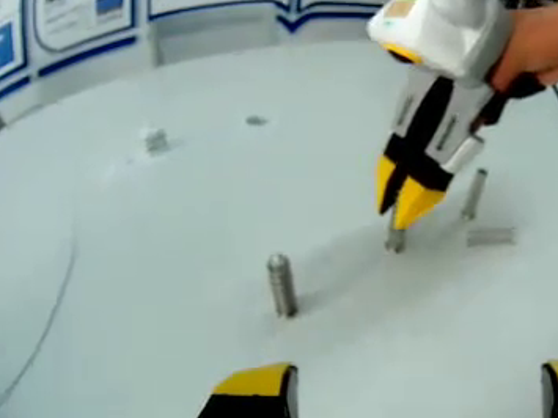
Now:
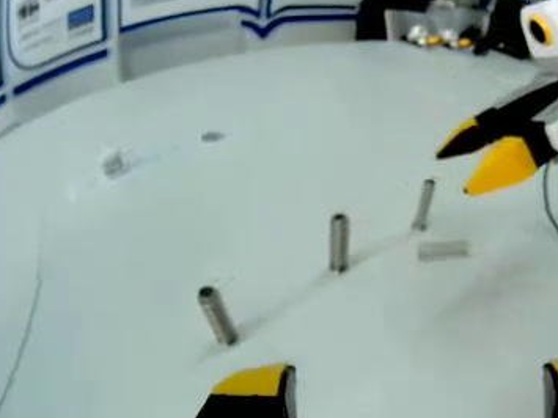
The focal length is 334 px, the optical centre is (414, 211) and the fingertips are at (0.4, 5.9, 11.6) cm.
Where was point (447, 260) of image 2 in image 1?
[493, 247]
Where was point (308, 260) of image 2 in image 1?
[361, 239]
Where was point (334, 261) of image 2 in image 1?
[389, 241]
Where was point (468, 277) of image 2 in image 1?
[511, 265]
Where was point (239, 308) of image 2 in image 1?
[301, 280]
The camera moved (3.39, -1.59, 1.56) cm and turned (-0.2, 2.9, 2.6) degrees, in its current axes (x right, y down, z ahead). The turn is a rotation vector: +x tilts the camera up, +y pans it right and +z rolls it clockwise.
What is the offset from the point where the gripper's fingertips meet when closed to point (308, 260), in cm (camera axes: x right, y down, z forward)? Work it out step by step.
Match in image 1: (361, 239)
Lens distortion: too large to triangulate
Depth ≈ 29.3 cm
Right of the camera ≈ -9.7 cm
Down from the camera ≈ 4.4 cm
From the fingertips = (right, down, depth) − fingertips = (-9.7, 4.4, 29.3) − (0.4, 5.9, 11.6) = (-10.1, -1.5, 17.7) cm
Between the fingers? no
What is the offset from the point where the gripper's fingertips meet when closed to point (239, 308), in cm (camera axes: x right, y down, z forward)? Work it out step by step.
Match in image 1: (301, 280)
Lens distortion: too large to triangulate
Depth ≈ 23.5 cm
Right of the camera ≈ -14.1 cm
Down from the camera ≈ 7.8 cm
From the fingertips = (right, down, depth) − fingertips = (-14.1, 7.8, 23.5) − (0.4, 5.9, 11.6) = (-14.5, 1.9, 11.9) cm
Between the fingers? no
